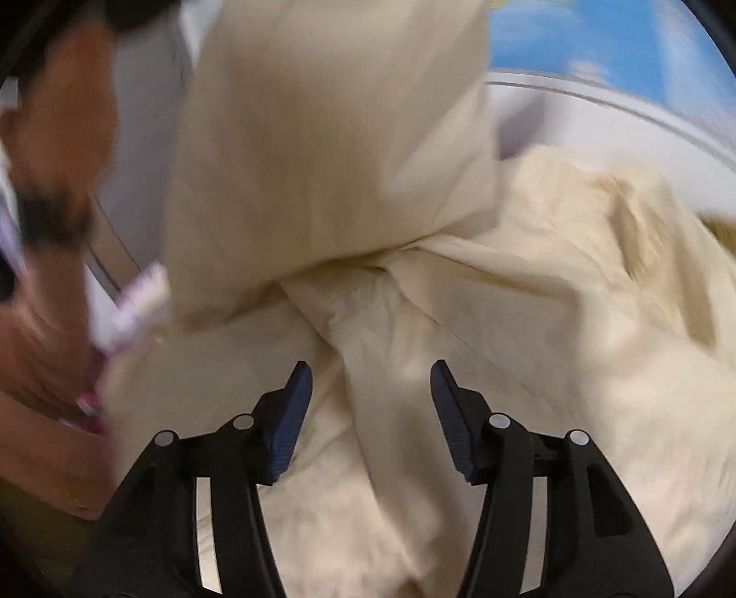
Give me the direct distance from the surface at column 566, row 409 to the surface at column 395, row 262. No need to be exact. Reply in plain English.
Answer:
The estimated distance from the surface at column 395, row 262 to the surface at column 566, row 409 is 0.16 meters.
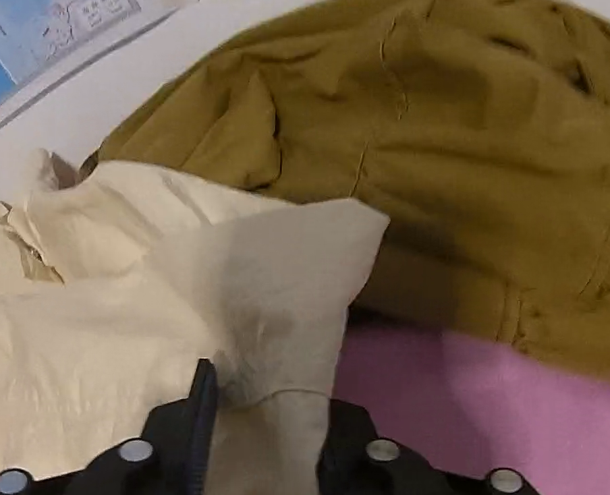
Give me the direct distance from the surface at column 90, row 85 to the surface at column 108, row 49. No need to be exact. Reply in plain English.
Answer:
The estimated distance from the surface at column 108, row 49 to the surface at column 90, row 85 is 0.04 meters.
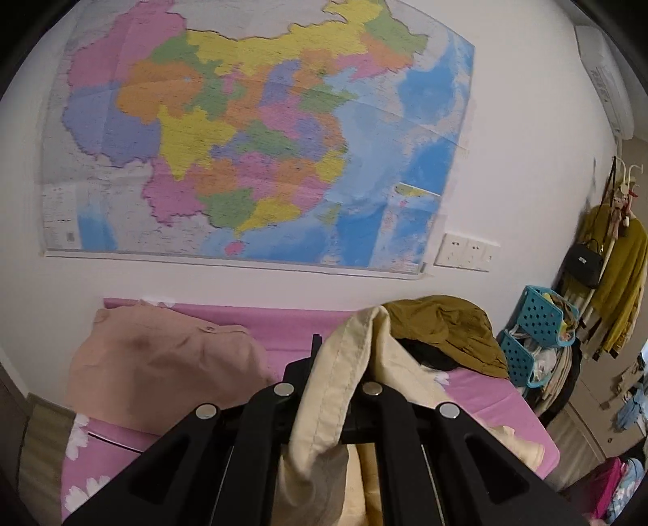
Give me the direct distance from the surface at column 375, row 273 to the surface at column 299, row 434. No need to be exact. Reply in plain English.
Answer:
The estimated distance from the surface at column 299, row 434 to the surface at column 375, row 273 is 0.50 meters.
